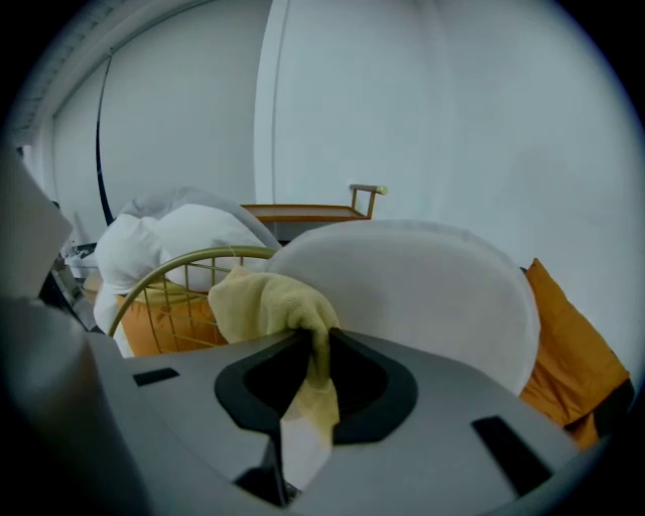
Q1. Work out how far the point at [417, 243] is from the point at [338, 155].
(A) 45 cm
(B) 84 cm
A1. B

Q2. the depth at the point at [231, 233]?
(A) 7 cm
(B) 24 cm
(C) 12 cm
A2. B

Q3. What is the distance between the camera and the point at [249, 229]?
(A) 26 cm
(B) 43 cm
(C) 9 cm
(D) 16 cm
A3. A

